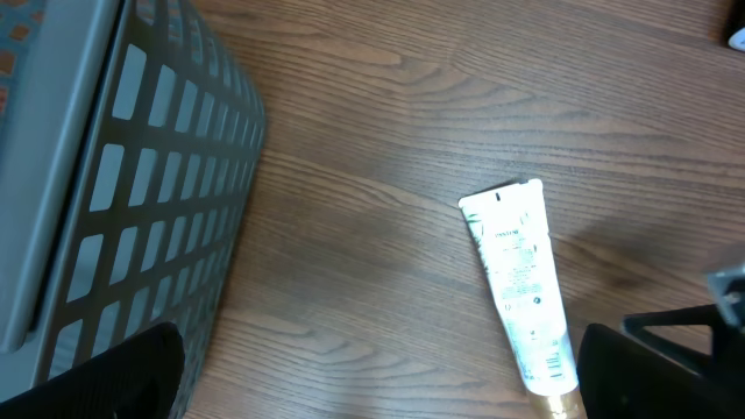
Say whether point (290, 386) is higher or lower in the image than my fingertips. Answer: lower
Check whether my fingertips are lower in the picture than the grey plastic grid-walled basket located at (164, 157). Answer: yep
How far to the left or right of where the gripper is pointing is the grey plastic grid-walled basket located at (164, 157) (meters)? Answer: 0.098 m to the left
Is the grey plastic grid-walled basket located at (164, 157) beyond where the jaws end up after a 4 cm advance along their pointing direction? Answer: yep
